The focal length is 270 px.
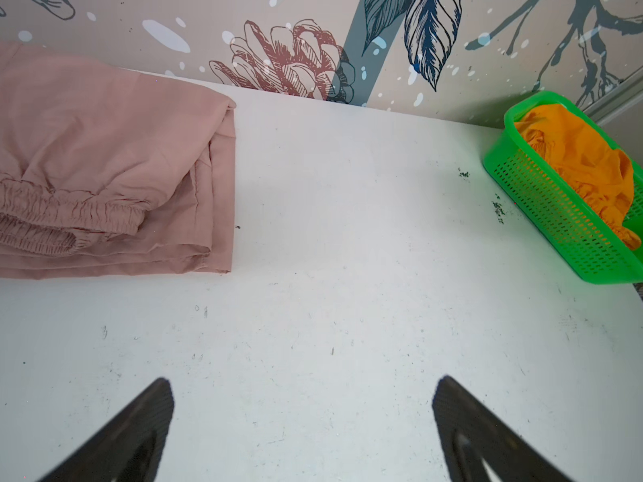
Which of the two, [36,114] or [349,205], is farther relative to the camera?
[349,205]

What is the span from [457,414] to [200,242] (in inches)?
11.42

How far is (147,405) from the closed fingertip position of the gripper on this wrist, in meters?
0.047

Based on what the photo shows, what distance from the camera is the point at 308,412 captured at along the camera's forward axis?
0.997ft

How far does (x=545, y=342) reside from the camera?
1.511ft

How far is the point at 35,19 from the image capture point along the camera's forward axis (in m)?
0.334

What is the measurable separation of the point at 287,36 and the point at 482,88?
0.429m

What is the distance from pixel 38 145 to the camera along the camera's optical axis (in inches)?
10.49

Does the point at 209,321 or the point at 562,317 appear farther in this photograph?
the point at 562,317

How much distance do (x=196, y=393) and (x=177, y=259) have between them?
13.8cm

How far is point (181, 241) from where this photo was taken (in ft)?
0.985

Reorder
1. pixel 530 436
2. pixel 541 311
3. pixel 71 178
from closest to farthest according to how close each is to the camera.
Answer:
pixel 71 178 → pixel 530 436 → pixel 541 311

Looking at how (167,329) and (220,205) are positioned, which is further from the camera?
(220,205)

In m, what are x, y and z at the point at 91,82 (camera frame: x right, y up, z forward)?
(-0.294, 0.189, 0.321)

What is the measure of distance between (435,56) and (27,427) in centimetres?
72.4

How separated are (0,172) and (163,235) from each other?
15.6cm

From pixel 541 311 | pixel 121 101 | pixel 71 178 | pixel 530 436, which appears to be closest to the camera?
pixel 71 178

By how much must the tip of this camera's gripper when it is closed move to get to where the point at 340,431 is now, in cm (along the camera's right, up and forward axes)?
(2.8, -14.8, 21.3)

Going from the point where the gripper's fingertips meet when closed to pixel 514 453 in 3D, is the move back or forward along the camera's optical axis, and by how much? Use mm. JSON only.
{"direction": "back", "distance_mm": 27}

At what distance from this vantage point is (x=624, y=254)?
46.7 centimetres

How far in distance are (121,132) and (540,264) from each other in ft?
2.316

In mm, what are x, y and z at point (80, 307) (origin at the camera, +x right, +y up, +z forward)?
(-252, -64, 266)

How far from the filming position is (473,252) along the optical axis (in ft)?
1.598

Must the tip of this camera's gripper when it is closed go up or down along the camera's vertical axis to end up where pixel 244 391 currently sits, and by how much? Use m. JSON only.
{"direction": "down", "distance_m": 0.102}

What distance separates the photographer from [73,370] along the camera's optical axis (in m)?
0.246

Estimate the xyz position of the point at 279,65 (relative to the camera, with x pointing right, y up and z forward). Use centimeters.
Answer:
(-7.5, 28.7, 46.3)

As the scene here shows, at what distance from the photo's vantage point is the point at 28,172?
25.2 centimetres
